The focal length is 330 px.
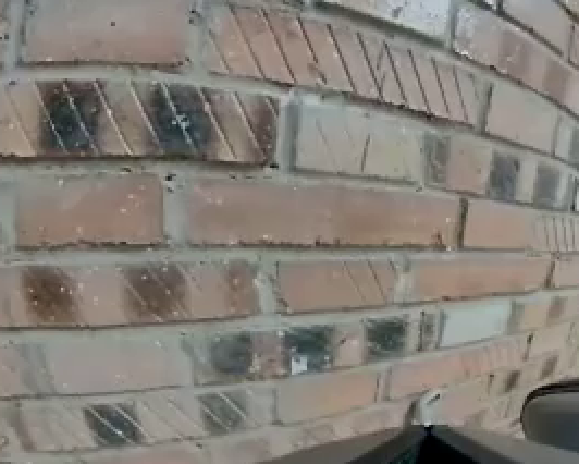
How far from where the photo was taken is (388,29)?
9.50 inches

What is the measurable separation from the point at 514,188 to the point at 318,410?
322 mm

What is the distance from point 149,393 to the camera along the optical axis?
271mm

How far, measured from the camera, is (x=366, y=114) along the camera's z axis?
257mm

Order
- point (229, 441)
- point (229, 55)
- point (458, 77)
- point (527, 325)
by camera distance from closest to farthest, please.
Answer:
1. point (229, 55)
2. point (458, 77)
3. point (229, 441)
4. point (527, 325)

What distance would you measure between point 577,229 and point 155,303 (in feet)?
1.681

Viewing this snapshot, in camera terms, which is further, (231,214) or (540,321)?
(540,321)

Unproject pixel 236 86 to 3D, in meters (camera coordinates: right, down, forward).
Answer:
(-0.040, -0.100, 0.235)

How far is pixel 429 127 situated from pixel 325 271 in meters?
0.156

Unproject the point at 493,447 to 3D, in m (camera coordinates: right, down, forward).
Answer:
(0.052, 0.060, 0.066)

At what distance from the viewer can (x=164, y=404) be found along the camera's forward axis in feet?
0.904

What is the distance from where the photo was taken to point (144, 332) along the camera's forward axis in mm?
260

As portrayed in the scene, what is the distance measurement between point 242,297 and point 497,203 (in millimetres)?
270

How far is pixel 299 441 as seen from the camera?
1.034 feet

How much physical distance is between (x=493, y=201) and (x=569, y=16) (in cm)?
26.0

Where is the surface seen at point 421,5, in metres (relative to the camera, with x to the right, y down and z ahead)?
(0.094, -0.196, 0.240)

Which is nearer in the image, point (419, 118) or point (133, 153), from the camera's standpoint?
point (133, 153)

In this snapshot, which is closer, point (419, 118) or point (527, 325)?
point (419, 118)

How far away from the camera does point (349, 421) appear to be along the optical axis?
1.064ft

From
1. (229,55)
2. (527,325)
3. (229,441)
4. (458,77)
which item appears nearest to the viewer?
(229,55)

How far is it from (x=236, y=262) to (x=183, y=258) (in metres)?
0.038

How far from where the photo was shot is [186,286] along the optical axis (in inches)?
10.21

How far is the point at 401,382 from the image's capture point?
327 millimetres
